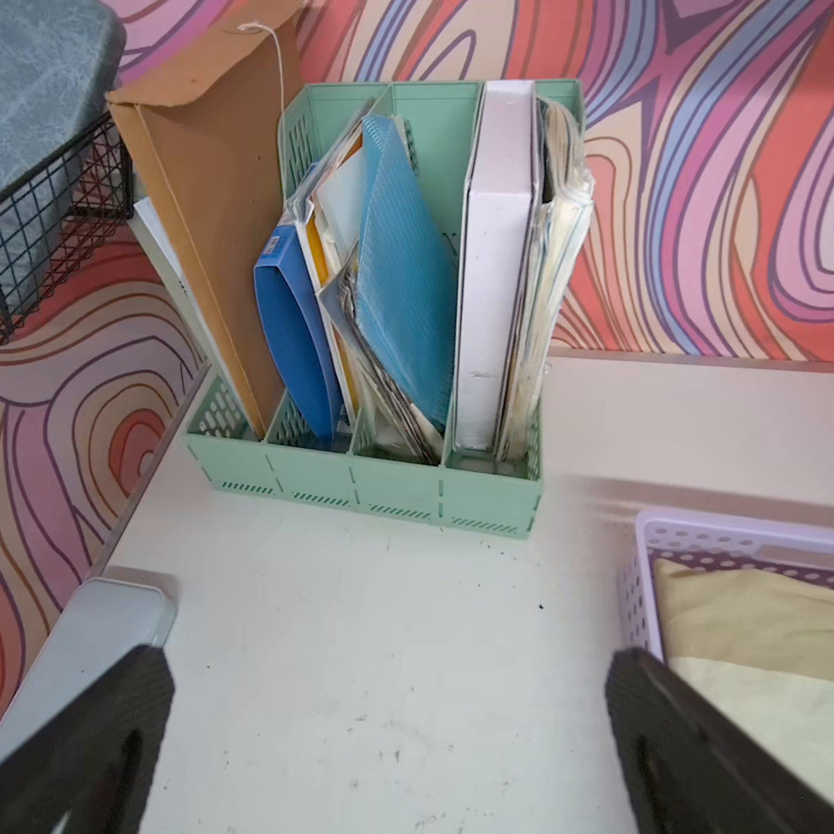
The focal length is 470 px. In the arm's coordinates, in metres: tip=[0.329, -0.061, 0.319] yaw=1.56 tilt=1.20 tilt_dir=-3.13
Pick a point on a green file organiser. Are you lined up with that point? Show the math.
Green file organiser: pixel (367, 499)
Going straight down, the gripper lands at: (413, 805)
Gap right in the picture: about -0.033 m
Gap up in the picture: about 0.210 m
Picture right, in the arm's axes = (cos(yaw), sin(yaw)) = (cos(1.56), sin(1.56)) = (0.011, 1.000)
Picture up, in the arm's axes = (-sin(yaw), cos(yaw)) = (-1.000, 0.011)
Move = gap right * picture right + gap up * picture up = -0.033 * (0.011, 1.000) + 0.210 * (-1.000, 0.011) = (-0.210, -0.031) m
Target = tip + move = (0.329, -0.061) + (-0.210, -0.031) = (0.119, -0.092) m
Length of the move = sqrt((-0.210)^2 + (-0.031)^2) = 0.212 m
Lined up (within 0.02 m)? 0.212 >= 0.02, so no
